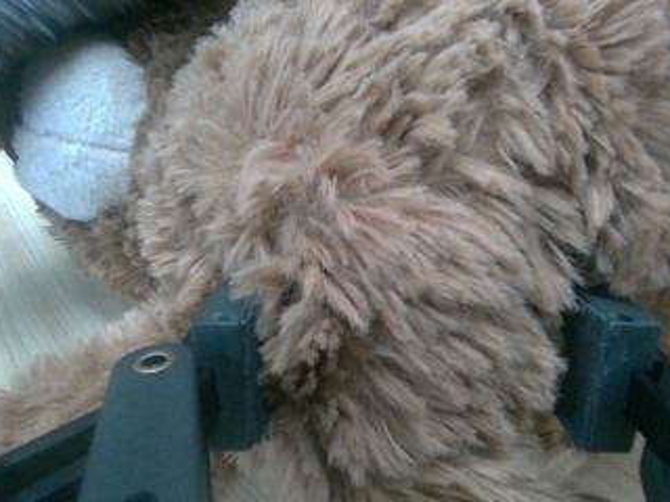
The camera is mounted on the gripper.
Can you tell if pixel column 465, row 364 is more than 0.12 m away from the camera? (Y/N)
N

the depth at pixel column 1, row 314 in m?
0.232 m

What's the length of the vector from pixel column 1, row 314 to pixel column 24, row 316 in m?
0.016 m

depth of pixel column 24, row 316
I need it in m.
0.226 m

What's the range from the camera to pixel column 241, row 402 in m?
0.074 m

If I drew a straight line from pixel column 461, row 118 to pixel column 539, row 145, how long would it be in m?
0.013 m

